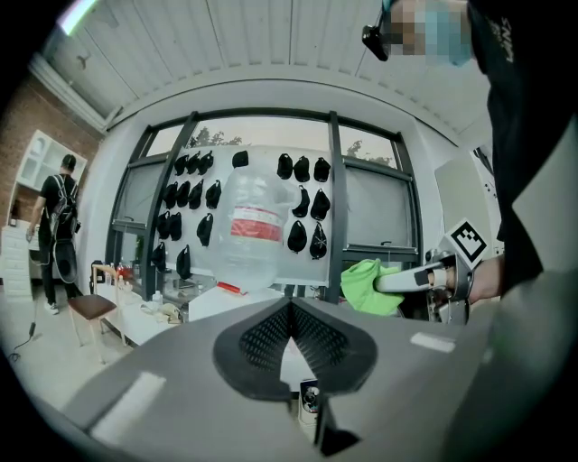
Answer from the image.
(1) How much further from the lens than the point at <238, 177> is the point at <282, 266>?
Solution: 598 millimetres
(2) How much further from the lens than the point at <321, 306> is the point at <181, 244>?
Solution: 955 millimetres
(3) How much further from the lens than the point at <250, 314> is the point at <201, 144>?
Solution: 1165 millimetres
